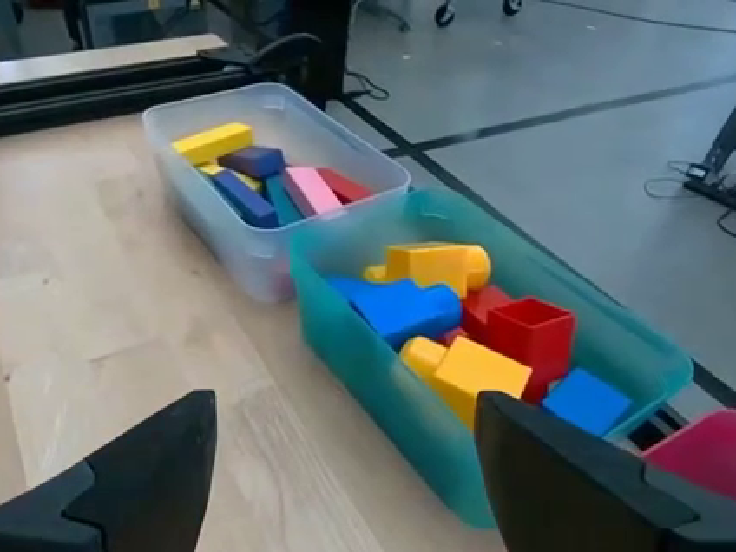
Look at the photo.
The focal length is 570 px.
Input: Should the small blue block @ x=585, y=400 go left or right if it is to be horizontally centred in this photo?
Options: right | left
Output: left
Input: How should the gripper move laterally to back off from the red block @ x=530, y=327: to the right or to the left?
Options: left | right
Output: left
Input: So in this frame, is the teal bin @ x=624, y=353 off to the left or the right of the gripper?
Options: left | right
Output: right
